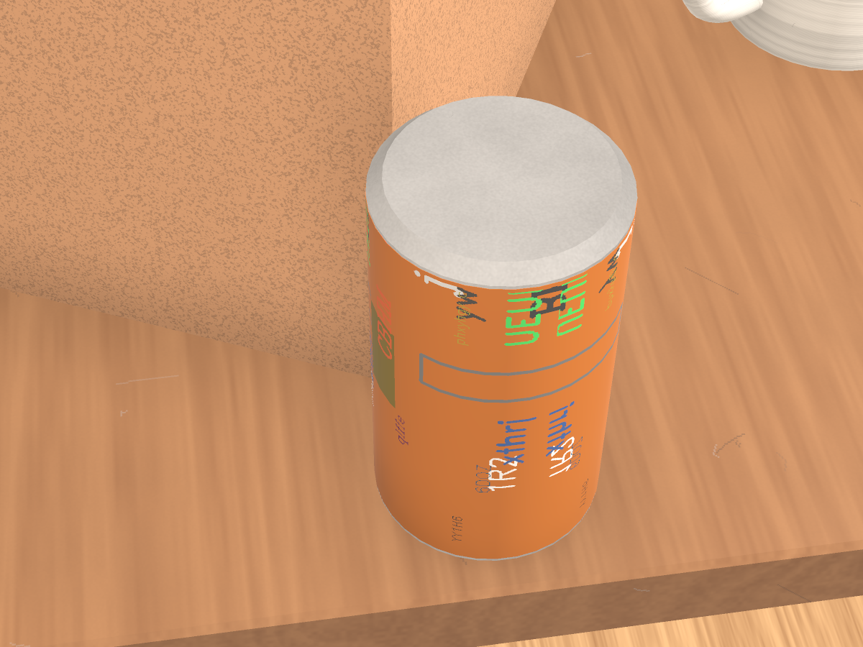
* **the can at column 494, row 320 depth:** 15.2 inches
* **the point at column 777, row 93 camera distance:** 23.7 inches
* **true distance the can at column 494, row 320 to the point at column 607, row 133:** 8.6 inches
* **the point at column 377, row 291–the point at column 223, row 204 distance:** 3.3 inches
* **the point at column 377, row 291/the point at column 607, row 133 closer to camera:** the point at column 377, row 291
* **the point at column 223, row 204 camera distance:** 18.6 inches
